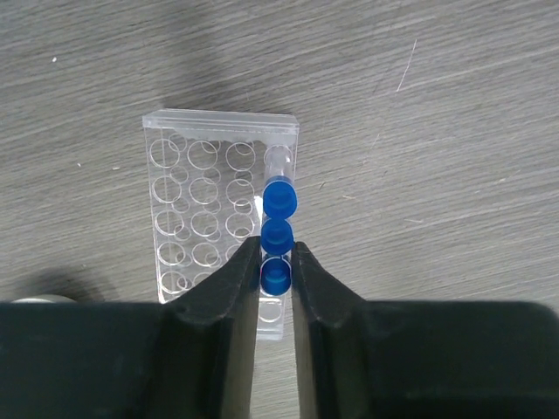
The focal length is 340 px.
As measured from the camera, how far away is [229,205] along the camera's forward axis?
0.215m

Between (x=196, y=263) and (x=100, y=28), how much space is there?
0.480 feet

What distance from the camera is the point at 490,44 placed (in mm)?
186

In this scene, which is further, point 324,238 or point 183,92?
point 324,238

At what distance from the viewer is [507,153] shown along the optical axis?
0.209 m

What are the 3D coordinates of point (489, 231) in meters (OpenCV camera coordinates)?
(0.141, 0.015, 0.229)

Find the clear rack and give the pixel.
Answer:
(196, 188)

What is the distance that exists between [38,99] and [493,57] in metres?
0.254

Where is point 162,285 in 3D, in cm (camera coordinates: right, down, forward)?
(-8.1, 5.2, 23.5)

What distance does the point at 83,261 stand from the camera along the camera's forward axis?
227mm

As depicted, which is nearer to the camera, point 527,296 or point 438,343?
point 438,343

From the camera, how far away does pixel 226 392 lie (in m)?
0.067

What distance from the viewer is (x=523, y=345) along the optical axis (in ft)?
0.105

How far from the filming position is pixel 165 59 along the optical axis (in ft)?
0.602

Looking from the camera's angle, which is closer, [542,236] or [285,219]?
[285,219]

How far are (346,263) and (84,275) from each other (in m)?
0.179

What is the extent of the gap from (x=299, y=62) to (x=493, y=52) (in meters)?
0.108

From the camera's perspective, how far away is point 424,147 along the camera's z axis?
206mm
